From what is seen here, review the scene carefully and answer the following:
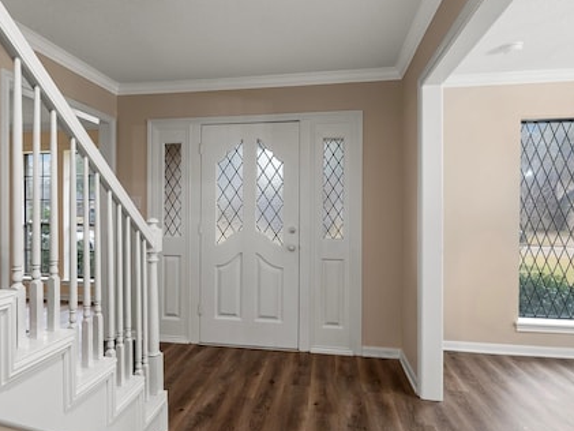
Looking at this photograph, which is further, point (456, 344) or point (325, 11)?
point (456, 344)

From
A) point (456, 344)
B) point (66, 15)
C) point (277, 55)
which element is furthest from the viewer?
point (456, 344)

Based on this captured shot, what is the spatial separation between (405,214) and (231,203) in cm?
152

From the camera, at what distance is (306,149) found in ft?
11.1

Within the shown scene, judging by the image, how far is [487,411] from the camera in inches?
95.1

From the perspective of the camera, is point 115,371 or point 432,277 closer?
point 115,371

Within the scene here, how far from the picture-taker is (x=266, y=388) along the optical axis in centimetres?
263

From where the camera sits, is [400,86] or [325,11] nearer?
[325,11]

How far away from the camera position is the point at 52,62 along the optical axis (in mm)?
2779

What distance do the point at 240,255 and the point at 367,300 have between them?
118 cm

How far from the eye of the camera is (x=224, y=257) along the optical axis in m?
3.48

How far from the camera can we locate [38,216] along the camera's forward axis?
3.68ft

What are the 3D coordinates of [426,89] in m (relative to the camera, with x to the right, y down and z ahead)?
(0.90, -0.83, 2.57)

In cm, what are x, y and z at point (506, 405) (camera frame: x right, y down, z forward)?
(137, 120, 249)

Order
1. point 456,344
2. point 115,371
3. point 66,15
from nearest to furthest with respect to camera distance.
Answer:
1. point 115,371
2. point 66,15
3. point 456,344

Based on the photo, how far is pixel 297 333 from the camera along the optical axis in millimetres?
3393

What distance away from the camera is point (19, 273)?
42.9 inches

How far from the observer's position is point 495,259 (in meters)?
3.42

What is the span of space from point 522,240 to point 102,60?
12.7ft

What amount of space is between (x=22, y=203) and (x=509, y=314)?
3.68 meters

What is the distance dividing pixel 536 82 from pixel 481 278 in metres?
1.73

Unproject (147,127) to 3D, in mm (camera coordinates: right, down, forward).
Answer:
(-1341, -843, 3561)

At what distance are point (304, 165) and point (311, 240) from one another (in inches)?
26.2
